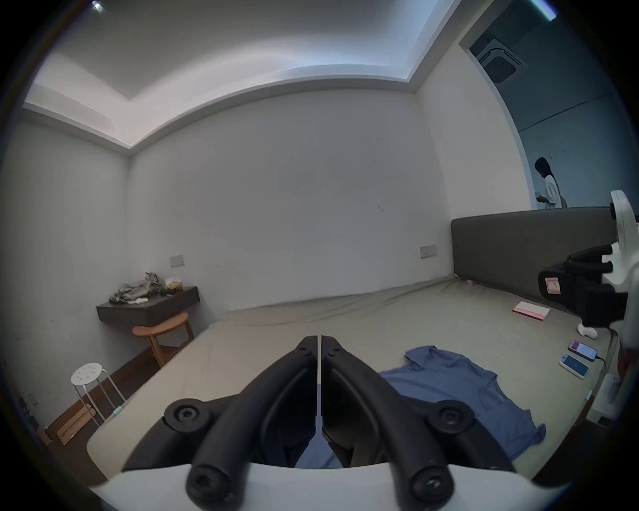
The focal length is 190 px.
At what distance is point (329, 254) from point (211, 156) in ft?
4.404

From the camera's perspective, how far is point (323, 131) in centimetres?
134.1

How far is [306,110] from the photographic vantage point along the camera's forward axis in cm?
131.7

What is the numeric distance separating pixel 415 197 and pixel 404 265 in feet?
1.915

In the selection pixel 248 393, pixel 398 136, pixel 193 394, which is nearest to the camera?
pixel 248 393

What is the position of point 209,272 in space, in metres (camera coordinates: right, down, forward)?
(-0.933, 0.134, 1.420)

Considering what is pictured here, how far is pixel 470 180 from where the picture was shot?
1079 millimetres

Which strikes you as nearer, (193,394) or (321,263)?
(193,394)

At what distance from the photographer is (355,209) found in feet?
4.604

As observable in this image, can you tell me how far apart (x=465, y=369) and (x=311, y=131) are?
5.756 feet

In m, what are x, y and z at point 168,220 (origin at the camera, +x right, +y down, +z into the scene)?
(-1.394, -0.333, 1.367)

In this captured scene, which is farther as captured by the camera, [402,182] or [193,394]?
[402,182]

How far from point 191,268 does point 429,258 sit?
2061 mm

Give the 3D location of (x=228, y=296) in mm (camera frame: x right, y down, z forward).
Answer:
(-761, 338, 1442)

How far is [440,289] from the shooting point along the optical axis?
1197 mm

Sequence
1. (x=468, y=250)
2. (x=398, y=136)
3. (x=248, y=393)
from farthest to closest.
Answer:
(x=398, y=136) → (x=468, y=250) → (x=248, y=393)

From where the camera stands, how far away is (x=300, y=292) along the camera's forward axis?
4.760ft

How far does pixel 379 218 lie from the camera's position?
4.640 ft

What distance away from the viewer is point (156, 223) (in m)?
1.362

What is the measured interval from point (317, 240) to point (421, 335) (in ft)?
3.174

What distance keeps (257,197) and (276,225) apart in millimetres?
269

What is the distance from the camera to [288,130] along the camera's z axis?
1.332 m

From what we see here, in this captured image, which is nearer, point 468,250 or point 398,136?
point 468,250
